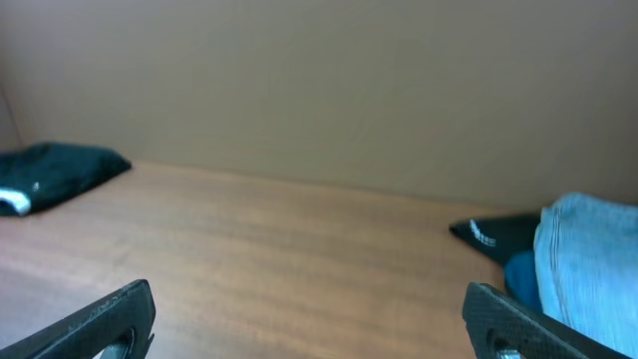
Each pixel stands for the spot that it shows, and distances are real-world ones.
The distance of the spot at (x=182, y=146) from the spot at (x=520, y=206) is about 695 mm.
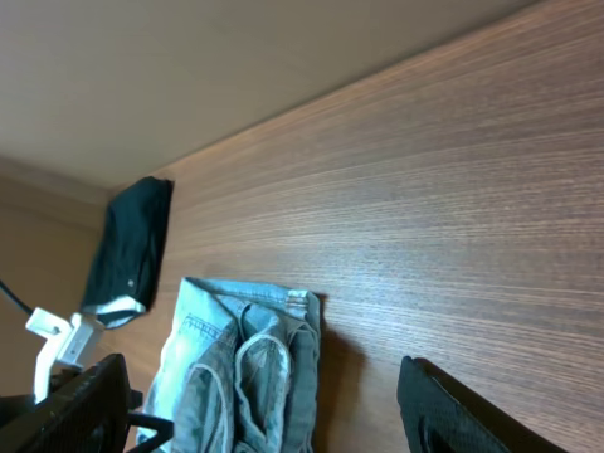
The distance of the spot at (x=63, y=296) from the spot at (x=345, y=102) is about 885 mm.
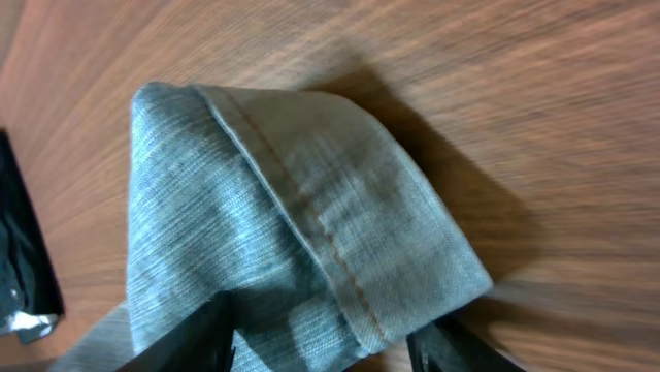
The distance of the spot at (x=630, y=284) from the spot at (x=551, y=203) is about 21 mm.
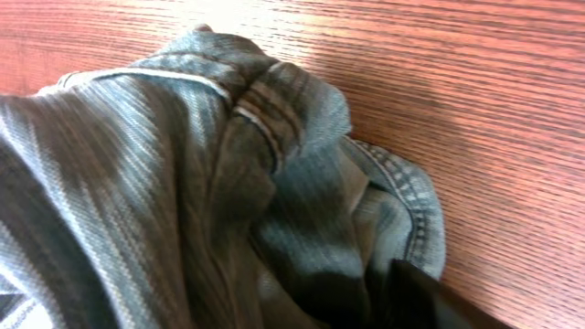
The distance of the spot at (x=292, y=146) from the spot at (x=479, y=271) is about 96 mm.
